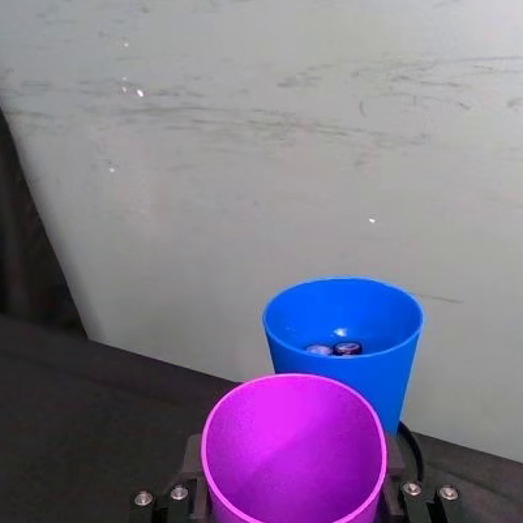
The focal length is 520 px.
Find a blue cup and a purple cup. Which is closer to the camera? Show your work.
Blue cup: at (330, 311), depth: about 24.0 cm
Purple cup: at (294, 441), depth: about 16.5 cm
Depths: 16.5 < 24.0
Closer to the camera: purple cup
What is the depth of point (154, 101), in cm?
68.5
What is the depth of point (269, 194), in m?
0.669
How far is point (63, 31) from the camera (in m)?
0.705
